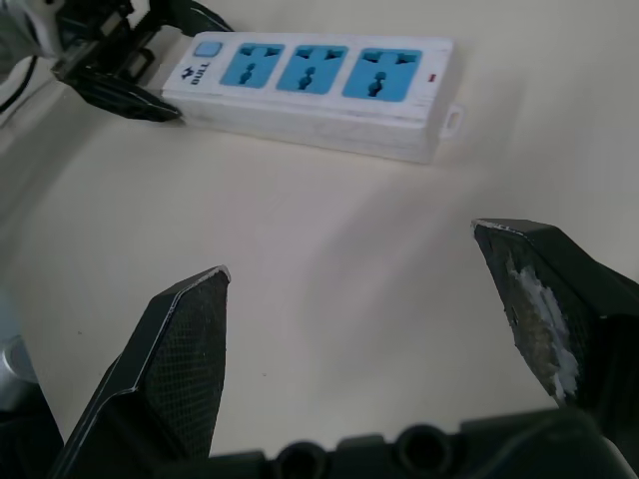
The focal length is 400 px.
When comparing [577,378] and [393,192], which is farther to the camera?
[393,192]

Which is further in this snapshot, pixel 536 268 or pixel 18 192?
pixel 18 192

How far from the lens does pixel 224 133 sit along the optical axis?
0.894 feet

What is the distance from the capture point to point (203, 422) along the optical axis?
0.244ft

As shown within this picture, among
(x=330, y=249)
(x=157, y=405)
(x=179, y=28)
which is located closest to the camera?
(x=157, y=405)

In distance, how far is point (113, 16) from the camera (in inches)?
10.94

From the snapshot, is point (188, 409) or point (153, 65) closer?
point (188, 409)

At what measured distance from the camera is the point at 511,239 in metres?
0.079

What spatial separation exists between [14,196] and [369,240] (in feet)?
1.042

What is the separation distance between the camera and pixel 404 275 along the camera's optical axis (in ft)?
0.601

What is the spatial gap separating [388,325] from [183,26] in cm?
27.7

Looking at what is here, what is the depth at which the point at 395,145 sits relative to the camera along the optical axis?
0.203 metres

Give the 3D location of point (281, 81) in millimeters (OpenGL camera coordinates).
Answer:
(-19, 91, -227)

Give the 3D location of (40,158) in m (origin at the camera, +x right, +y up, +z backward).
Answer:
(-0.240, 0.070, -0.341)

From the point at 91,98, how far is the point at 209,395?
0.926ft

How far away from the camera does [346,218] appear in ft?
0.687

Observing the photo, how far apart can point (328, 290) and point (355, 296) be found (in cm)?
1.4

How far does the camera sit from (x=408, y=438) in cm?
5.5

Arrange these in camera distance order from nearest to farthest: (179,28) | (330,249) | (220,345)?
(220,345)
(330,249)
(179,28)

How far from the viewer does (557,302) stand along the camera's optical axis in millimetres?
67

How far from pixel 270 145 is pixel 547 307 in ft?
0.685

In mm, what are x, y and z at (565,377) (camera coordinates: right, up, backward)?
(44, -24, -68)

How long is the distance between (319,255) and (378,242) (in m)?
0.031
